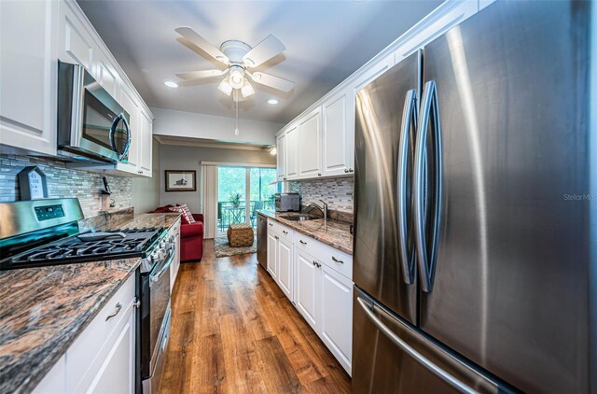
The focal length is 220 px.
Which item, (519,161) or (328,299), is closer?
(519,161)

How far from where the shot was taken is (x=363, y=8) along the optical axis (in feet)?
4.77

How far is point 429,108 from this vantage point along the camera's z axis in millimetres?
763

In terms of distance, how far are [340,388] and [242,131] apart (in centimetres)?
355

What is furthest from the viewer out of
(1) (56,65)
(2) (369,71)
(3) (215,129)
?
(3) (215,129)

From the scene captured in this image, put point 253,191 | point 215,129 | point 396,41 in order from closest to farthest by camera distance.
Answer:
point 396,41
point 215,129
point 253,191

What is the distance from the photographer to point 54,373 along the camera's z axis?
0.52 m

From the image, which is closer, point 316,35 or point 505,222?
point 505,222

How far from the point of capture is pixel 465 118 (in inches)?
26.9

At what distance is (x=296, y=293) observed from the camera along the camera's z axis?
6.94 feet

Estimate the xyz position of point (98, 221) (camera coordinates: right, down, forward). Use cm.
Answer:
(-191, 24, 209)

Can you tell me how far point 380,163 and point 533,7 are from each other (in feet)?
1.97

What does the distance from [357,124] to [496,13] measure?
0.63m

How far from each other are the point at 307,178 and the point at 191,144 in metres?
3.77

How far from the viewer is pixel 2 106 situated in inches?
30.0

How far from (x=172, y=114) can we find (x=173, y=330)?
2.94 metres

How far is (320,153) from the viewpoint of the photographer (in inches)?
94.2

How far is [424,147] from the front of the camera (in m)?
0.76

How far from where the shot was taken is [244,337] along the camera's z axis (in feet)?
5.99

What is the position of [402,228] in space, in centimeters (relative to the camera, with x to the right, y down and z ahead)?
(40, 12, 83)

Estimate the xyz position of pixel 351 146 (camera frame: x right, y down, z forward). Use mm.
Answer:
(464, -447, 1926)

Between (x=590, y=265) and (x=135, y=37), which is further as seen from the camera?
(x=135, y=37)

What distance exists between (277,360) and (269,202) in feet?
15.5
